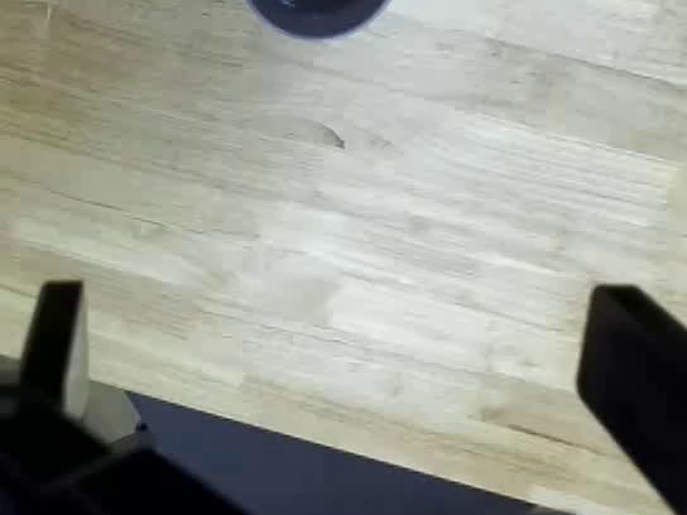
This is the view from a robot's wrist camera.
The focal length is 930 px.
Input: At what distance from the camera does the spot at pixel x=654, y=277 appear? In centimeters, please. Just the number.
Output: 71.7
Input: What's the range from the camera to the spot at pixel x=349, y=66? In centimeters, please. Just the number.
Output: 63.4
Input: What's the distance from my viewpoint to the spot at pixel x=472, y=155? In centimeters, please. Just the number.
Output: 66.8
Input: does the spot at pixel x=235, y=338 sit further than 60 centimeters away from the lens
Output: Yes
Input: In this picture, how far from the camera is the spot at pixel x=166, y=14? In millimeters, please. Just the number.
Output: 615
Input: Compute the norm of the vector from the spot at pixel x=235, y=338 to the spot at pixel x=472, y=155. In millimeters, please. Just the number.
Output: 242
